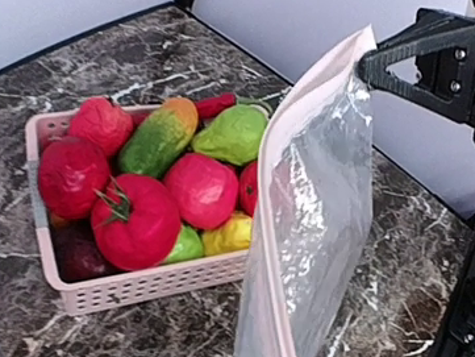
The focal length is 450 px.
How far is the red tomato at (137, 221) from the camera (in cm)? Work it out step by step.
Real size ~ 7.7 cm
Edge pixels: (108, 260), (164, 186)
Size in the image = sqrt((164 - 108)**2 + (260 - 186)**2) = 93 px
Distance = focal length * real size / size in the image = 450 * 7.7 / 93 = 37.3 cm
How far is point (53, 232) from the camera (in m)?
0.39
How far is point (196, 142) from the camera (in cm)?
47.4
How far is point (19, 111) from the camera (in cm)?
49.5
